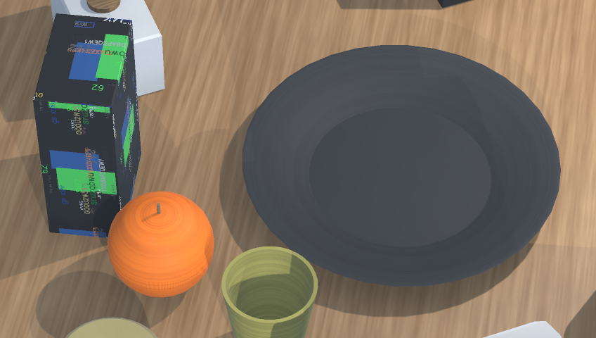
From the viewpoint of this photo, the plate located at (401,165) is 172 cm away.
From the viewpoint of this photo, the box located at (88,123) is 156 cm away.
The camera is separated from the cup located at (269,293) by 159 cm.
Point (170,336) lies at roughly 160 cm from the camera.
Between the box located at (88,123) and point (33,24), the distance is 29 cm.
